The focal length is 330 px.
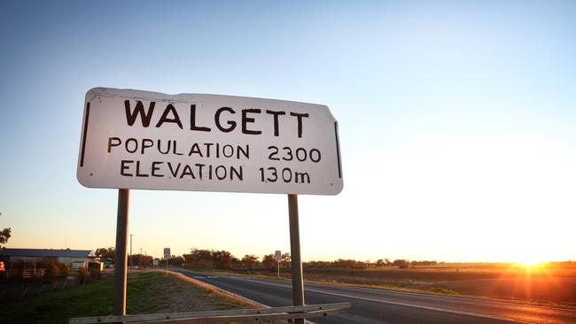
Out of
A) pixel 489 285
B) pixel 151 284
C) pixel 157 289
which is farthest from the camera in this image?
pixel 489 285

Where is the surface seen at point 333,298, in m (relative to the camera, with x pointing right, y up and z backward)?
(2.12, -6.37, -15.57)

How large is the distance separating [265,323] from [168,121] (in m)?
9.02

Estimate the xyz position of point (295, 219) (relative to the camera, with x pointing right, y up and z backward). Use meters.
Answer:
(0.05, -0.40, -2.34)

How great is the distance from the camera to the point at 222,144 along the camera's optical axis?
2.31 m

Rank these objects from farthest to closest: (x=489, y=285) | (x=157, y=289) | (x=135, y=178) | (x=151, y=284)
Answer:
1. (x=489, y=285)
2. (x=151, y=284)
3. (x=157, y=289)
4. (x=135, y=178)

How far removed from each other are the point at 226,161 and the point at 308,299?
46.7ft

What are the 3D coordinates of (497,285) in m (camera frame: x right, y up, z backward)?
(20.19, -11.91, -32.22)

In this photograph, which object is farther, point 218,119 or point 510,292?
point 510,292

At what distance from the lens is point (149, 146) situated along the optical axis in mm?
2189

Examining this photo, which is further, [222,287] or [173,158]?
[222,287]

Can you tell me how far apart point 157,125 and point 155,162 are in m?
0.26

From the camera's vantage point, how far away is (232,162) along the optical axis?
7.52ft

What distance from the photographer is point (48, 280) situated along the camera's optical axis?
137 feet

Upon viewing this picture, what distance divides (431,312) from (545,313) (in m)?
3.72

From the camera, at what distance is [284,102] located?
8.33 ft

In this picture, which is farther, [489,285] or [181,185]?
[489,285]

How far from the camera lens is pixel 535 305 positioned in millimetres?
13383

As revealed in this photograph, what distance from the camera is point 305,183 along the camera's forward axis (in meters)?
2.40

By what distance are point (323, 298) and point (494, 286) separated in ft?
78.9

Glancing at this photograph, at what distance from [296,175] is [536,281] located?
43.9m

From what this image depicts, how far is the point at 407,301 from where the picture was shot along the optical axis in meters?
14.6

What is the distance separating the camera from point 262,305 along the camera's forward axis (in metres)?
12.9
